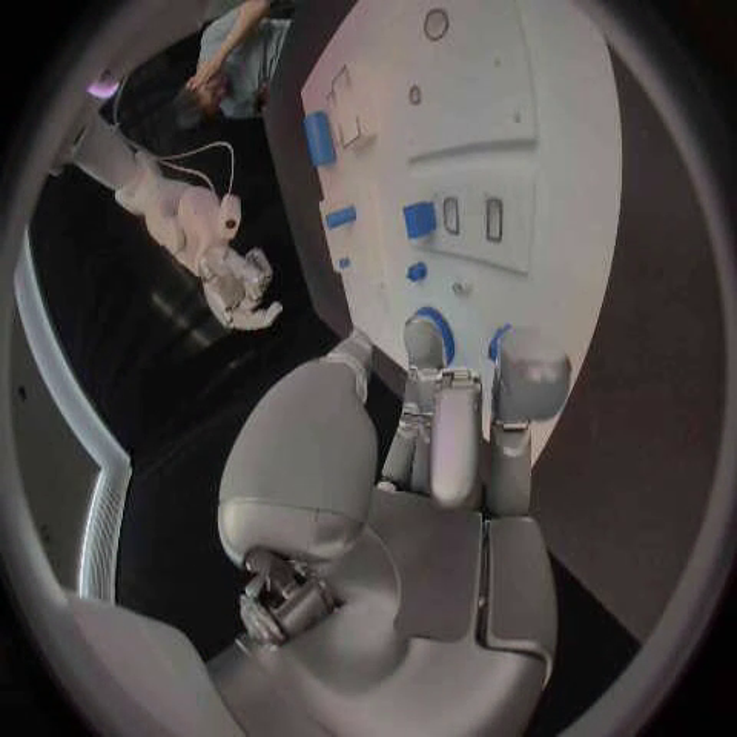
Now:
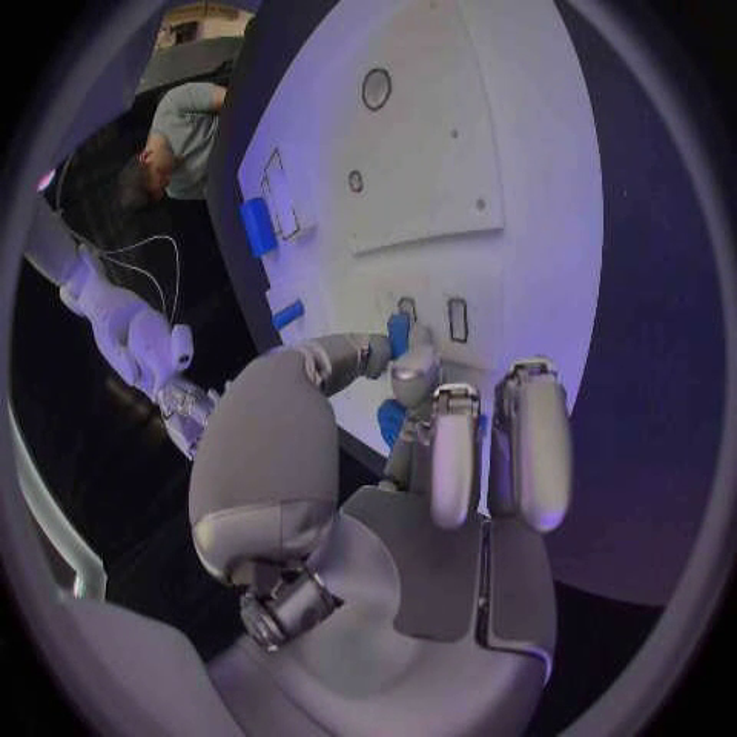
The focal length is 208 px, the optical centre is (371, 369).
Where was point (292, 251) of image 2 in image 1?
[350, 158]
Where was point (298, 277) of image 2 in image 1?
[354, 183]
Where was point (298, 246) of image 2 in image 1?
[356, 154]
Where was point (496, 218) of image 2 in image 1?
[531, 129]
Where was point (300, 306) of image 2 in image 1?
[352, 211]
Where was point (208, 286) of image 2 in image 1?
[260, 199]
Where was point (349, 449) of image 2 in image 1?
[374, 365]
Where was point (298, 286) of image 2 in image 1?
[353, 191]
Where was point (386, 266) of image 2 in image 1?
[435, 170]
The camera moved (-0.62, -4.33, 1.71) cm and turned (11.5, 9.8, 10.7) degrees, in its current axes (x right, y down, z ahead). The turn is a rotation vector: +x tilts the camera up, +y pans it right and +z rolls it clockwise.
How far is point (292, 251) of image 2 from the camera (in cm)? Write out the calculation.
Match in image 1: (350, 158)
Lens distortion: too large to triangulate
Depth ~ 21.8 cm
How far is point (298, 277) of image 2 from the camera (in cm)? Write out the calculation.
Match in image 1: (354, 183)
Lens distortion: too large to triangulate
Depth ~ 23.0 cm
